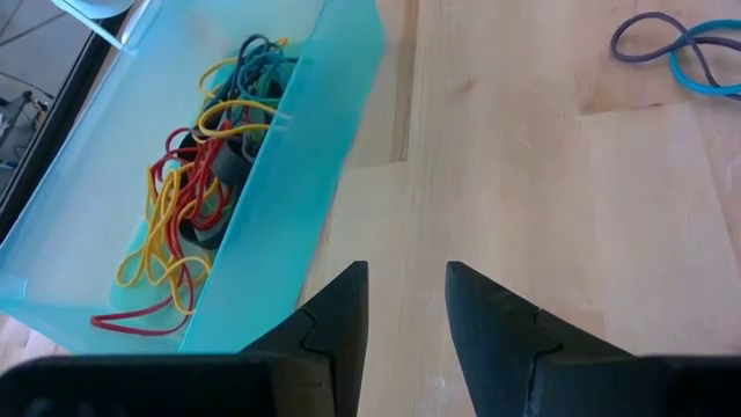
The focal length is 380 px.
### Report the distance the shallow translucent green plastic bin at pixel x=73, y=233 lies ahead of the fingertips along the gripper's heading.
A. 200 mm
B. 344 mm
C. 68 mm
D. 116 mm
A

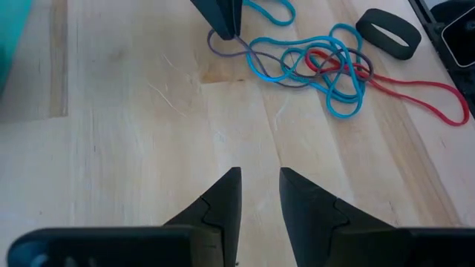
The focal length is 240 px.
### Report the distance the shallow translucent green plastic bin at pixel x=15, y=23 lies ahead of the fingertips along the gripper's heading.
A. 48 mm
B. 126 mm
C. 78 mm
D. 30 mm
C

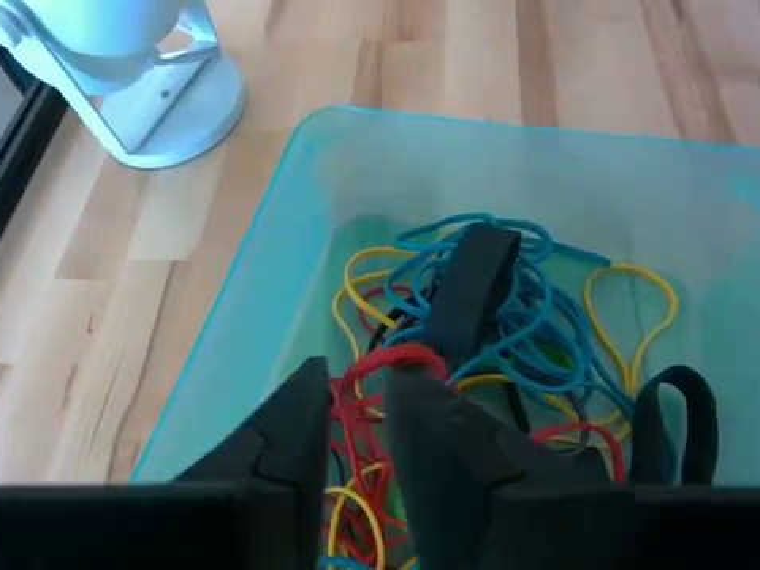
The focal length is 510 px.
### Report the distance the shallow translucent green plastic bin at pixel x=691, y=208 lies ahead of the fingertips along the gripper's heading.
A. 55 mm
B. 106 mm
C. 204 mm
B

